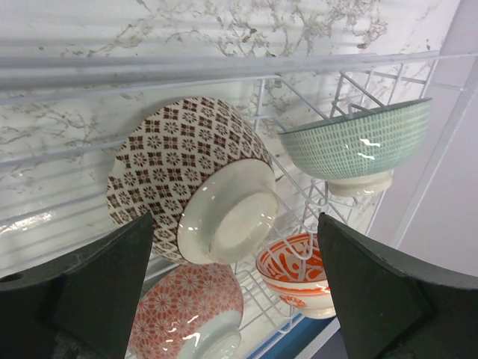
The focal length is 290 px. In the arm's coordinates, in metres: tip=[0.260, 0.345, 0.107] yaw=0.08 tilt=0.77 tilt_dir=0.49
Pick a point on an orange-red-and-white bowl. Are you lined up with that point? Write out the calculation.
Orange-red-and-white bowl: at (291, 273)
Going straight down, the gripper lands at: (222, 212)
Offset right in the picture ≈ 0.100 m
Offset up in the picture ≈ -0.147 m
Picture right, in the arm's axes = (cos(yaw), sin(yaw)) = (cos(0.08), sin(0.08)) = (0.997, 0.080)
Picture up, in the arm's axes = (-sin(yaw), cos(yaw)) = (-0.080, 0.997)
Move = offset right × picture right + offset up × picture up = 0.100 × (0.997, 0.080) + (-0.147) × (-0.080, 0.997) = (0.111, -0.139) m
New position = tip + move = (0.260, 0.345) + (0.111, -0.139) = (0.371, 0.206) m
Length of the move = √(0.111² + (-0.139)²) = 0.178 m
Lined up (within 0.02 m)? 0.178 ≥ 0.02, so no
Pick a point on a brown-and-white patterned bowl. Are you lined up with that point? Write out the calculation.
Brown-and-white patterned bowl: at (193, 166)
Going straight down, the gripper lands at: (222, 212)
Offset right in the picture ≈ -0.004 m
Offset up in the picture ≈ 0.022 m
Picture right, in the arm's axes = (cos(yaw), sin(yaw)) = (cos(0.08), sin(0.08)) = (0.997, 0.080)
Picture up, in the arm's axes = (-sin(yaw), cos(yaw)) = (-0.080, 0.997)
Move = offset right × picture right + offset up × picture up = -0.004 × (0.997, 0.080) + 0.022 × (-0.080, 0.997) = (-0.006, 0.022) m
New position = tip + move = (0.260, 0.345) + (-0.006, 0.022) = (0.254, 0.367) m
Length of the move = √((-0.006)² + 0.022²) = 0.023 m
Lined up (within 0.02 m)? 0.023 ≥ 0.02, so no
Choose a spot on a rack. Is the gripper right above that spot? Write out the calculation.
Rack: at (359, 78)
Going straight down, the gripper lands at: (222, 212)
Offset right in the picture ≈ 0.278 m
Offset up in the picture ≈ 0.008 m
Picture right, in the arm's axes = (cos(yaw), sin(yaw)) = (cos(0.08), sin(0.08)) = (0.997, 0.080)
Picture up, in the arm's axes = (-sin(yaw), cos(yaw)) = (-0.080, 0.997)
Move = offset right × picture right + offset up × picture up = 0.278 × (0.997, 0.080) + 0.008 × (-0.080, 0.997) = (0.277, 0.030) m
New position = tip + move = (0.260, 0.345) + (0.277, 0.030) = (0.537, 0.375) m
Length of the move = √(0.277² + 0.030²) = 0.279 m
Lined up (within 0.02 m)? 0.279 ≥ 0.02, so no
